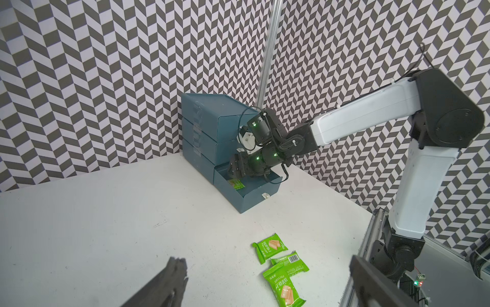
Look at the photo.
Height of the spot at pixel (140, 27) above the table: 37.0 centimeters.
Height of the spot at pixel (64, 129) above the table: 12.8 centimeters.
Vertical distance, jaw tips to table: 29.5 centimeters.
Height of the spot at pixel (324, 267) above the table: 0.0 centimeters.
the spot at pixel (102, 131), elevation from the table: 11.1 centimeters.
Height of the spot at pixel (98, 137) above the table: 9.7 centimeters.
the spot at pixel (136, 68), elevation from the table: 27.7 centimeters.
